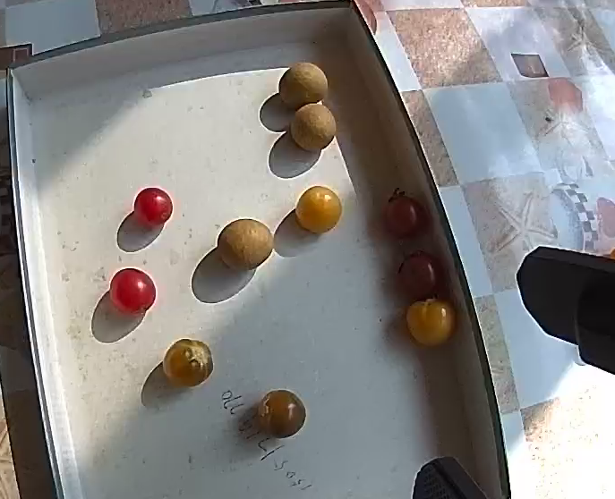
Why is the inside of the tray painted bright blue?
It isn't blue; it's white.
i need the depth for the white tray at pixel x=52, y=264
272 mm
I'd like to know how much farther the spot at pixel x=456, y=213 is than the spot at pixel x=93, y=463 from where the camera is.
70 mm
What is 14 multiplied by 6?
84
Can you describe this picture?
A shallow white tray holding small round red, yellow and brown items sits in patchy sunlight on a patterned tablecloth, with black gripper fingers at the edge of the view.
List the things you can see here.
There are red, yellow and brown round fruit-like items in a white tray, a patterned tablecloth, and black gripper fingers.
